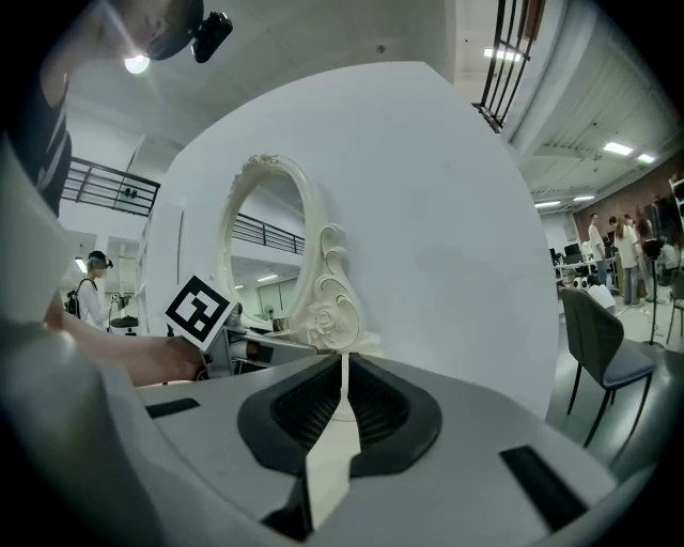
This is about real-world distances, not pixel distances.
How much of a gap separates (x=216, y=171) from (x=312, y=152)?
0.788 m

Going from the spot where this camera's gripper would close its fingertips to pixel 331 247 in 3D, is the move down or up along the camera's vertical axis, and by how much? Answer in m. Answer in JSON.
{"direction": "up", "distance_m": 0.119}

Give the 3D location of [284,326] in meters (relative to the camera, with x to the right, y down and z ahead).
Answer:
(-0.086, 0.078, 0.224)

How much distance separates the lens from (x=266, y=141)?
2.053ft

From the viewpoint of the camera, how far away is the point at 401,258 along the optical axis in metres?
0.400

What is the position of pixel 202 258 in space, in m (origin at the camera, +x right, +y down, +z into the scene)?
(-0.782, -0.086, 0.728)

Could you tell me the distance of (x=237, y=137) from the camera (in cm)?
75.5

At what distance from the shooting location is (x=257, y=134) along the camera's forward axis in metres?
0.673

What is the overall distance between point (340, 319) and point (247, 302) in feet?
1.401

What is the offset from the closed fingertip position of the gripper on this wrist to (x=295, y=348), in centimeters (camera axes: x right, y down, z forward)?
(-5.2, 4.0, 7.7)

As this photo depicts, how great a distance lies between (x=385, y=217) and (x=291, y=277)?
344 millimetres

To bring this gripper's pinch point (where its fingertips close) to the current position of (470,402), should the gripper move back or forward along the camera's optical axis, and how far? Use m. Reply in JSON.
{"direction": "back", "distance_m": 0.063}

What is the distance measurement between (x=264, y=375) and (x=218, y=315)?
114mm

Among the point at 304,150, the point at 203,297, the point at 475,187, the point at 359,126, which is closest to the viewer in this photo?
the point at 203,297

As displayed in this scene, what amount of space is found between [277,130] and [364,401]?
1.002m

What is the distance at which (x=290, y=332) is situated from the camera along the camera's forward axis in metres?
0.219

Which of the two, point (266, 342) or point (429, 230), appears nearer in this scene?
point (266, 342)

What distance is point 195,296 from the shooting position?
13.1cm

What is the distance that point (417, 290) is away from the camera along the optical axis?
1.248 ft

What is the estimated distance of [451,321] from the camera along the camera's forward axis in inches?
13.60

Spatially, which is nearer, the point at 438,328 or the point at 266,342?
the point at 266,342

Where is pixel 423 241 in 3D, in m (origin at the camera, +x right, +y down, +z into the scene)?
(0.205, -0.080, 0.384)

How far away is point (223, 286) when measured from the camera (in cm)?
57.9

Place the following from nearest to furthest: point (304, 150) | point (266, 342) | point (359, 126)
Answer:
point (266, 342), point (359, 126), point (304, 150)

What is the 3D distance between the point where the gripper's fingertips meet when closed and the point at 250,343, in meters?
0.115

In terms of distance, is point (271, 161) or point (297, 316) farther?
point (271, 161)

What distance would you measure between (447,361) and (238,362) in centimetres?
44.0
